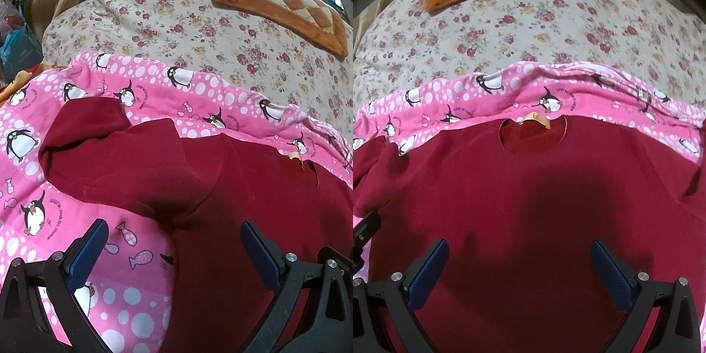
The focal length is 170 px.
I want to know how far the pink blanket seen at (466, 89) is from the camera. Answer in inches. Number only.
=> 10.3
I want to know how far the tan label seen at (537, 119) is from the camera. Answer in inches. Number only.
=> 9.4
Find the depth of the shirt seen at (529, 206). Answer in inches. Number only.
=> 6.0
